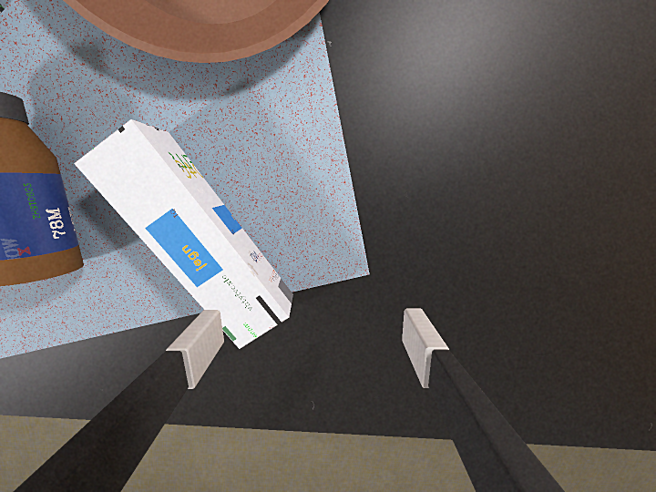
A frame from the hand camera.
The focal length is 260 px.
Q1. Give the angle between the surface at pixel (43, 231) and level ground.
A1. 67 degrees

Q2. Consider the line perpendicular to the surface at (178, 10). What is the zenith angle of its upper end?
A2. 0 degrees

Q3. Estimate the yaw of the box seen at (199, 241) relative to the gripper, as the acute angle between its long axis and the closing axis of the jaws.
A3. 57 degrees

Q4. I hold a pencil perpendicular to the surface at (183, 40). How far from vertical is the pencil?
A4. 39 degrees

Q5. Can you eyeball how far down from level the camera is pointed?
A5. 76 degrees

